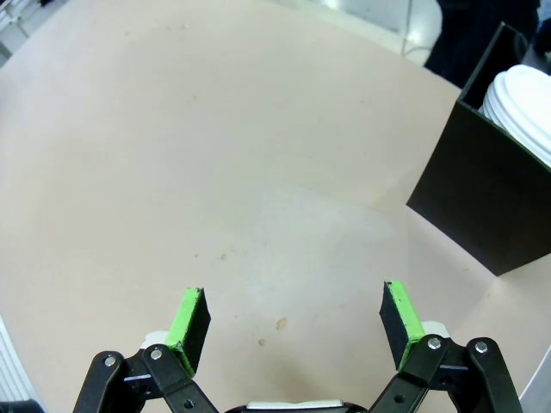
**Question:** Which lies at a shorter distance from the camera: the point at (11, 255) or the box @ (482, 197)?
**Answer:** box @ (482, 197)

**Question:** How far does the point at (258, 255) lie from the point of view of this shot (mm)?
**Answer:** 268

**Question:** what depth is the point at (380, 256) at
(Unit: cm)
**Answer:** 24.9

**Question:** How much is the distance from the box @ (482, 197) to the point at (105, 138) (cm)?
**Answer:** 40.5

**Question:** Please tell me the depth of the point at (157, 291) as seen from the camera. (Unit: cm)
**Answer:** 27.2

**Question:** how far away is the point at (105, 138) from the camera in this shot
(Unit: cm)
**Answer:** 35.4

